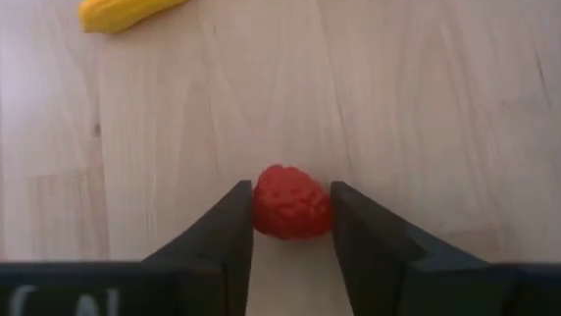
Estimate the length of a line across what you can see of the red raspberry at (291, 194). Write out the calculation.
True size ≈ 2.2 cm
Edges: (291, 167), (291, 238)
Size in pixels = 238 − 167 = 71 px
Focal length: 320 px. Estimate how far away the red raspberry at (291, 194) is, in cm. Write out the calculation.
Depth = focal length × true size / size in pixels = 320 × 2.2 / 71 = 9.9 cm
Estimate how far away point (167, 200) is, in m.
0.121
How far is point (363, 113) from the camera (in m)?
0.112
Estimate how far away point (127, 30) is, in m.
0.133
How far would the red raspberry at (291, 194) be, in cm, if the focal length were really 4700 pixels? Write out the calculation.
Depth = focal length × true size / size in pixels = 4700 × 2.2 / 71 = 145.6 cm
